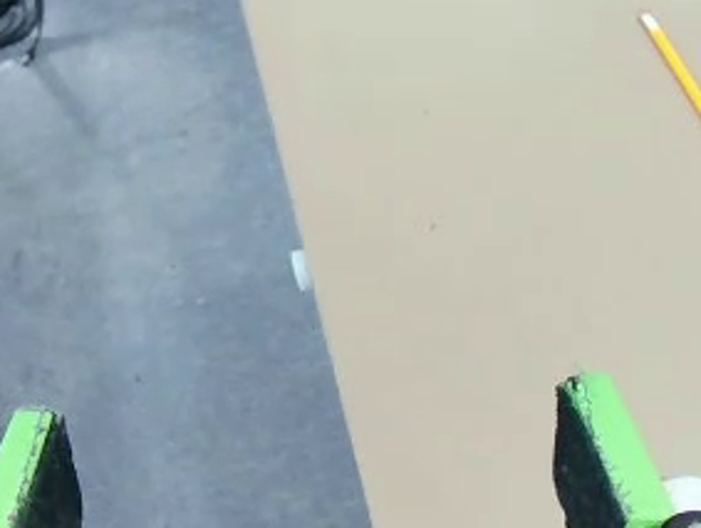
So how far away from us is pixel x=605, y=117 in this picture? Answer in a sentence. By my estimate, pixel x=605, y=117 is 0.58 metres from the camera.
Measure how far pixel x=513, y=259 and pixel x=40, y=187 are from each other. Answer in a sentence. The distance separating pixel x=513, y=259 and pixel x=40, y=187 is roughly 1.31 metres.
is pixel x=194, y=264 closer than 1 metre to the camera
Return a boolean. False
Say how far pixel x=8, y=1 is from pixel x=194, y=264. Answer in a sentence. distance from pixel x=8, y=1 to pixel x=194, y=264 is roughly 0.79 metres
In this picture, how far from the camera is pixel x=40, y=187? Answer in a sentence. Along the camera's viewing axis, pixel x=40, y=187 is 1.65 metres out.
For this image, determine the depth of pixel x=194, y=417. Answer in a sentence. From the viewpoint of this photo, pixel x=194, y=417 is 1.46 metres away.
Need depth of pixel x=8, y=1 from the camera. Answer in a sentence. From the viewpoint of this photo, pixel x=8, y=1 is 1.82 metres away.
